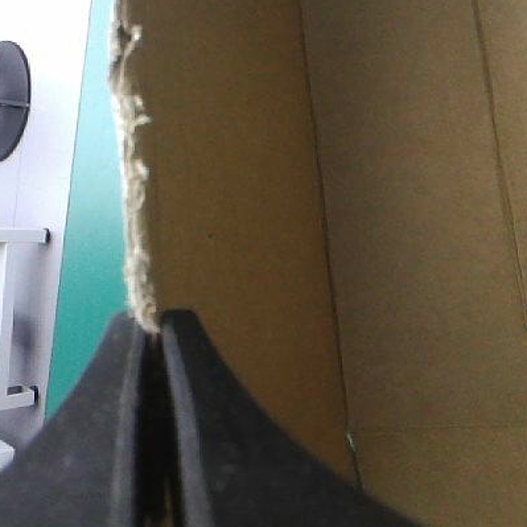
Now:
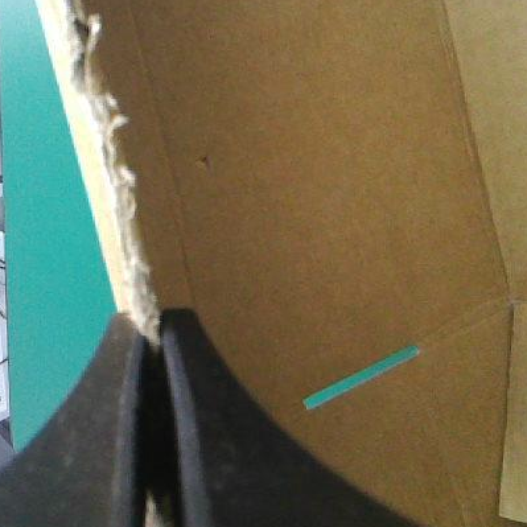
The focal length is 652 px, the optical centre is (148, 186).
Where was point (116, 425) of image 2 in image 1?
on the gripper
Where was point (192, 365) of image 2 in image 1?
on the gripper
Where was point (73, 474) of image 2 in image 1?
on the gripper
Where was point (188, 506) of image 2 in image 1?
on the gripper
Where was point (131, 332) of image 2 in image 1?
on the gripper
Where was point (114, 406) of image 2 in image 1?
on the gripper
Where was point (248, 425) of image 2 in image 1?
on the gripper
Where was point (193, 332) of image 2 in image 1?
on the gripper
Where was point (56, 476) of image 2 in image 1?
on the gripper
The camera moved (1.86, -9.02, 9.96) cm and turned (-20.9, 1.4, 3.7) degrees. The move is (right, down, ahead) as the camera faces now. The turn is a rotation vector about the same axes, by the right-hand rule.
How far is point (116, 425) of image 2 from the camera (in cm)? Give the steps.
Match in image 1: it moves with the camera, so can't triangulate
Depth ≈ 8.0 cm
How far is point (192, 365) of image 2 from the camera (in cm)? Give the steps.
Match in image 1: it moves with the camera, so can't triangulate
Depth ≈ 9.4 cm
